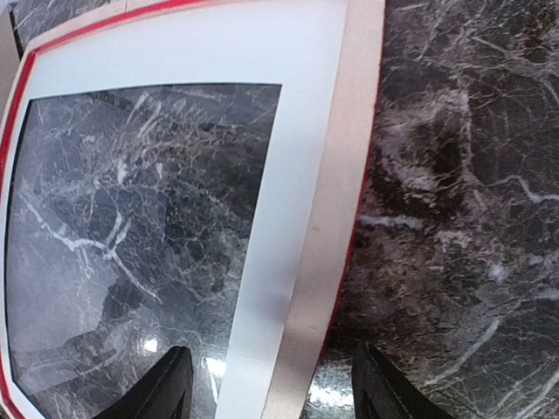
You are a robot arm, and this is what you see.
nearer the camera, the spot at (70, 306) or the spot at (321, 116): the spot at (321, 116)
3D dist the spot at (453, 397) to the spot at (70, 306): 239 millimeters
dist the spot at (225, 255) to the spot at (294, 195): 42 millimeters
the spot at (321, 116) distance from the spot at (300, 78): 22 millimeters
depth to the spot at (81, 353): 170 millimeters
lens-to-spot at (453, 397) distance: 96 millimeters
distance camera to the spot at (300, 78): 127 millimeters
